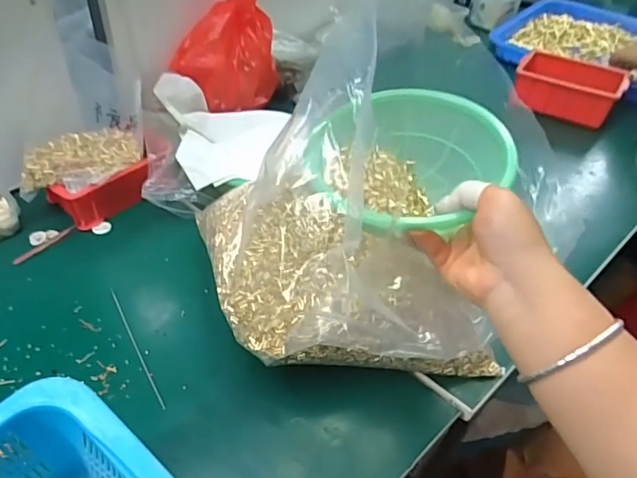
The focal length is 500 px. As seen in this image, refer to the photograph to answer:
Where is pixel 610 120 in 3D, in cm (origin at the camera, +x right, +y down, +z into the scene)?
(45.9, -17.8, 87.4)

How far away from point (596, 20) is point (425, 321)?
1060 millimetres

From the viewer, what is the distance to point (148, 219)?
1.979ft

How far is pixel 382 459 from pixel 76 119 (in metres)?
0.548

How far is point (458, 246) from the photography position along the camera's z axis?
39.5 centimetres

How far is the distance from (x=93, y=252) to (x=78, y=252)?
0.017 m

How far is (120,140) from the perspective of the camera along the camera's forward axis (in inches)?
24.58

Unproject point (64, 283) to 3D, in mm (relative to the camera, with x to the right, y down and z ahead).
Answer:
(-279, 51, 519)

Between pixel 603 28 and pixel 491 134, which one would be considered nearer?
pixel 491 134

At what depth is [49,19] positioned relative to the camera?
0.577m

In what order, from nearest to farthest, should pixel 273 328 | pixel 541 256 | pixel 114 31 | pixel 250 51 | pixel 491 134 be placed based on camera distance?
1. pixel 541 256
2. pixel 273 328
3. pixel 491 134
4. pixel 114 31
5. pixel 250 51

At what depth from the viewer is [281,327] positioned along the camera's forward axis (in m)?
0.399

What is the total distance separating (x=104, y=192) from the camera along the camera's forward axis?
22.82 inches

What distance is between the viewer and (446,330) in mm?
426

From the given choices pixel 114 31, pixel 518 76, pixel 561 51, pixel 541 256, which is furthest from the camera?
pixel 561 51

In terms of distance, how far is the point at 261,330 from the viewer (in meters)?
0.399

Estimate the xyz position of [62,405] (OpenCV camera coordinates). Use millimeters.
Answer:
(-155, 101, 278)

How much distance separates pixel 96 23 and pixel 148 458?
0.589m

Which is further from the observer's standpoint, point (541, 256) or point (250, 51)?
point (250, 51)

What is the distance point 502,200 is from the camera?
1.175 ft

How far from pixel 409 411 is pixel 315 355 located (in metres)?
0.139

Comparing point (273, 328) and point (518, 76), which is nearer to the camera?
point (273, 328)

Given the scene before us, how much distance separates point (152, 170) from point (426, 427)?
426 mm
